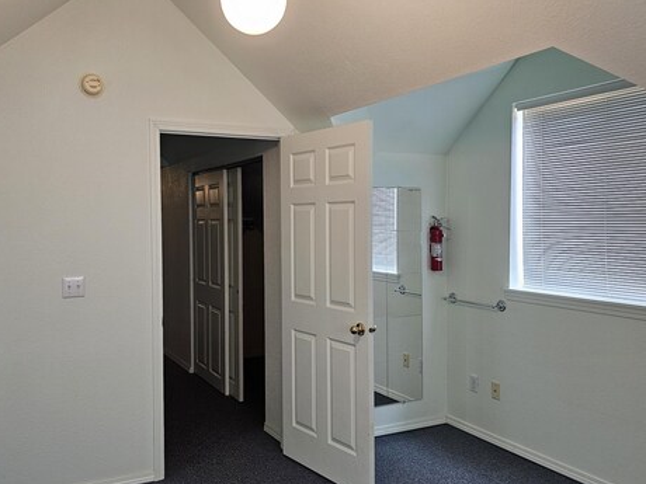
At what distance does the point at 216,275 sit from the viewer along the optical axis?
5.19 meters

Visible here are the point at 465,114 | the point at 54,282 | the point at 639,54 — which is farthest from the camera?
the point at 465,114

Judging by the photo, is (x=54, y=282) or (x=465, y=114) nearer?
(x=54, y=282)

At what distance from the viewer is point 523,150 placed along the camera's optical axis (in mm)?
3798

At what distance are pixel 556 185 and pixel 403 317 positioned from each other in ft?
4.33

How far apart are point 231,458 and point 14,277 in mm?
1686

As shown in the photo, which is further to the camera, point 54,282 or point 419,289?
point 419,289

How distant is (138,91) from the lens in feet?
10.8

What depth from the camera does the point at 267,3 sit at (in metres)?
1.99

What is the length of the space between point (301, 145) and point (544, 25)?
1602 mm

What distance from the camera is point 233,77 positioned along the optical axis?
354 centimetres

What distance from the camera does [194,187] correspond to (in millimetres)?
5659

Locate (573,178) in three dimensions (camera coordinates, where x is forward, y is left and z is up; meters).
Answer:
(3.51, -1.43, 0.36)

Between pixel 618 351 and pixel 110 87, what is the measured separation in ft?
10.0

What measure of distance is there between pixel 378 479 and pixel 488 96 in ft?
8.08

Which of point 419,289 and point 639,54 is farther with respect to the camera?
point 419,289

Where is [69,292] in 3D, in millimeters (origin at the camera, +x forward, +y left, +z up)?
(3143, 1351, -270)

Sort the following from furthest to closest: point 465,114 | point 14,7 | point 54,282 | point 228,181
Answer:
point 228,181
point 465,114
point 54,282
point 14,7

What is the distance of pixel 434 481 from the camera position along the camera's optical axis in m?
3.38

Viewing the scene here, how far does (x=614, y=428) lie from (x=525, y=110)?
189 cm

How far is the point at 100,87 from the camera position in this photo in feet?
10.4

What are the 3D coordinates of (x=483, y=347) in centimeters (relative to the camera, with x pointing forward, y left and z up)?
(404, -107, -70)

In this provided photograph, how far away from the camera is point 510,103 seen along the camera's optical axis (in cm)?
379
